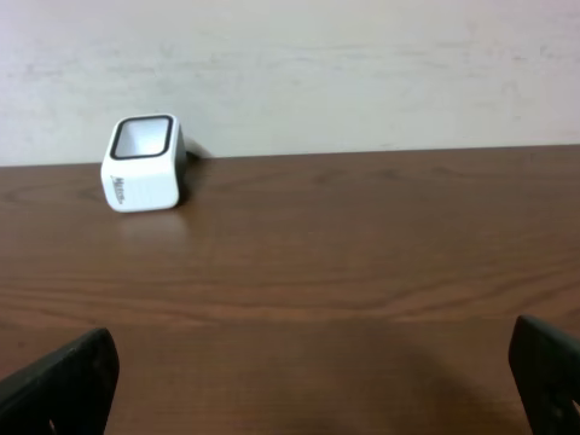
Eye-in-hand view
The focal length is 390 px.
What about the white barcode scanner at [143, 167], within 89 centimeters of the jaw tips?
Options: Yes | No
Yes

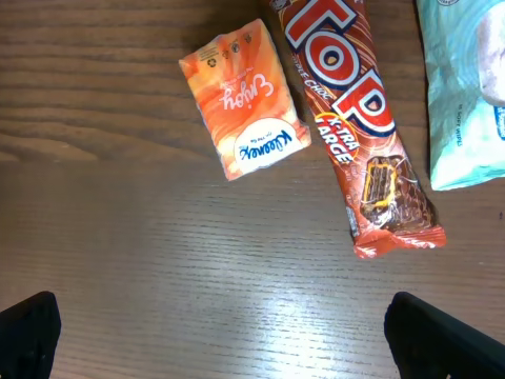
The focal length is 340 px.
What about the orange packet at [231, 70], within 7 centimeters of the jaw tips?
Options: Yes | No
No

